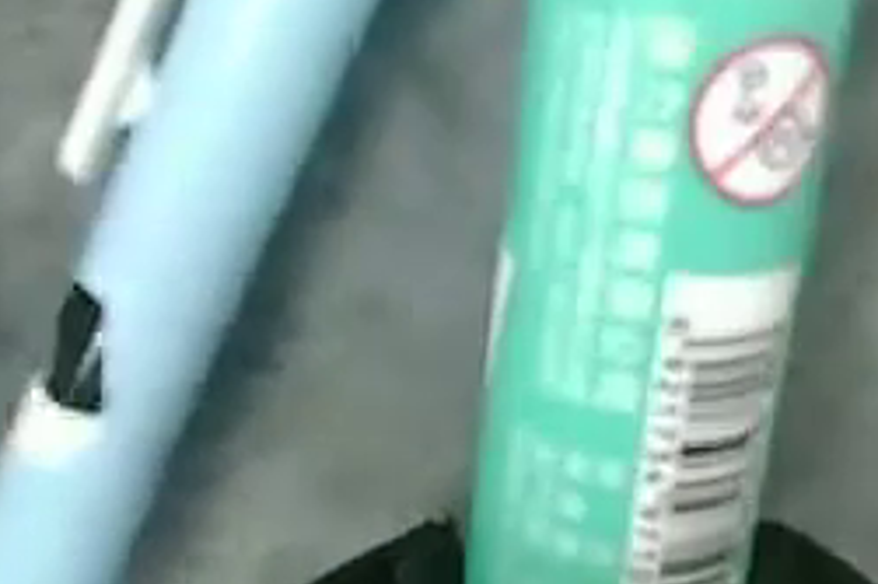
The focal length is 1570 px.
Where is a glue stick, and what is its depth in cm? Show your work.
Position in the image: (683, 194)
Edge pixels: (516, 163), (813, 214)
Span in pixels = sqrt((813 - 516)**2 + (214 - 163)**2) = 301 px
Actual span ~ 1.9 cm
Depth = focal length * actual span / span in pixels = 1570 * 1.9 / 301 = 9.9 cm
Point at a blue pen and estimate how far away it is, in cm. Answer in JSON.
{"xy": [229, 89], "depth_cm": 10.1}
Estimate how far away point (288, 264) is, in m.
0.115
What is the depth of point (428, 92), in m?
0.111
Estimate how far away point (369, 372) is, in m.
0.120
